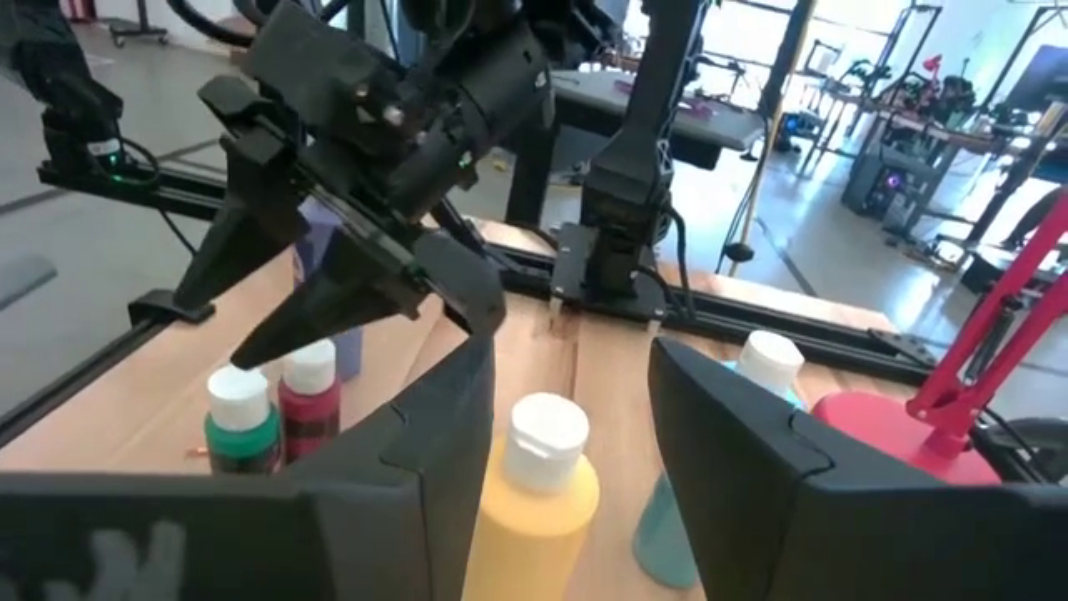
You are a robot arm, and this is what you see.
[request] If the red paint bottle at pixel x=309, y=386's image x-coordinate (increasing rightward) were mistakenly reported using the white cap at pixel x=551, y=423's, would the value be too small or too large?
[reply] too large
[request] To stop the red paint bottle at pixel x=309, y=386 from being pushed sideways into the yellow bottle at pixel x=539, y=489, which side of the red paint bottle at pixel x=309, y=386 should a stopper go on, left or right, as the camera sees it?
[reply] right
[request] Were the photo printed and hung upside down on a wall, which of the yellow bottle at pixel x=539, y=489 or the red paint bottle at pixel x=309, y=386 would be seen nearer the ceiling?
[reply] the yellow bottle
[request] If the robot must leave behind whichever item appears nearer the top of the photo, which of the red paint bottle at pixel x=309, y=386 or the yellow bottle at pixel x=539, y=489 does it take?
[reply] the yellow bottle
